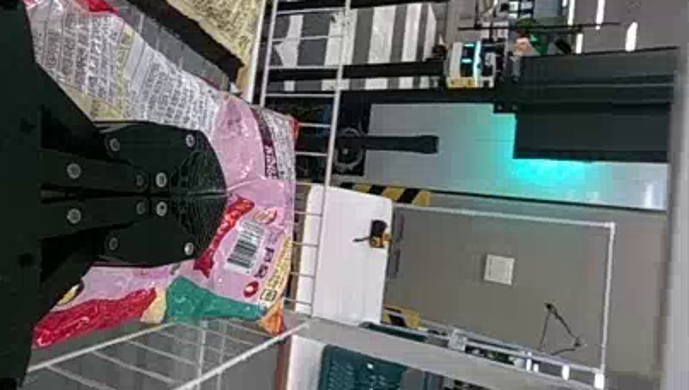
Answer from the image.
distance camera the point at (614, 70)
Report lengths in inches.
40.0 in
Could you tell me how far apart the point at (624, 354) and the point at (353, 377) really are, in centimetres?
145.3 cm
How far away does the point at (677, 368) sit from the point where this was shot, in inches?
8.7 in
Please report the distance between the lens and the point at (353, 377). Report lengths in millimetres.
842 mm
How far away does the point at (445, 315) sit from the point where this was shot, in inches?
72.6 in
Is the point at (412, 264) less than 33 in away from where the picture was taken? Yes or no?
No
